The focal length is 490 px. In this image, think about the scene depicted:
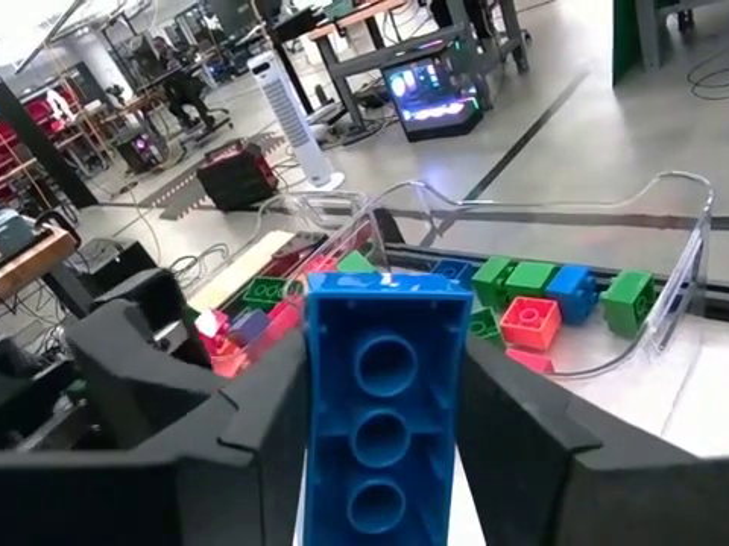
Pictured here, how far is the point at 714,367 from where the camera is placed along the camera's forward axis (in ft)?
1.029

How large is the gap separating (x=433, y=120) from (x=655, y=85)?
1276 mm

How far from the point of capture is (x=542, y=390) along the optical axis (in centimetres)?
7.7

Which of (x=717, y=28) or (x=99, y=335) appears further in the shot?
(x=717, y=28)

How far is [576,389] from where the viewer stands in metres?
0.340

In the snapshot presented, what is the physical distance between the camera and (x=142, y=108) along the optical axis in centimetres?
492.5

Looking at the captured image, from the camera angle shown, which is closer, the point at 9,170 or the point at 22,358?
the point at 22,358

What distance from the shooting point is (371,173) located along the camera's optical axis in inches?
131.32

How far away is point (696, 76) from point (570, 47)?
1.331 meters

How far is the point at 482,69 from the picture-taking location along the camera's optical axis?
10.571ft

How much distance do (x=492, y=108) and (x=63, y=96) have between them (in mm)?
3973

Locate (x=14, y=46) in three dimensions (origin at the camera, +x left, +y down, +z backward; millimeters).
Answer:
(3159, -2050, -4179)

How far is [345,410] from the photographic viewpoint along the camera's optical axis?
0.319 ft

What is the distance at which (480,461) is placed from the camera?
89 mm

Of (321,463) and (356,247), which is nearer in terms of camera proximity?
(321,463)

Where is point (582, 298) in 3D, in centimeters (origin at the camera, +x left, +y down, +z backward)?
(-15.6, 1.8, -36.5)

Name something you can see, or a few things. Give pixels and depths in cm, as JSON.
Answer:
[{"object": "block", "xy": [386, 398], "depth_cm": 9.8}]

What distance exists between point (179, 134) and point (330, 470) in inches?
217.62
